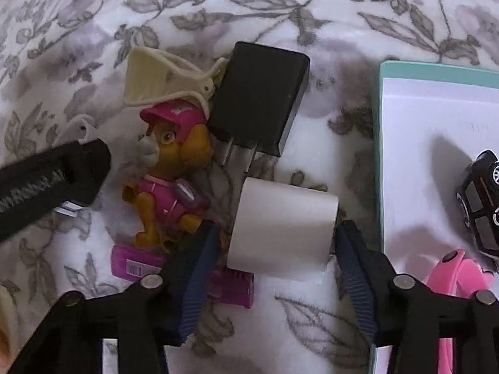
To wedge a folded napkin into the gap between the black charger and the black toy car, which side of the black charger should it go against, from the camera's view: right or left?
Right.

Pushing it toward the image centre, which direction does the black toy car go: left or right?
Left.

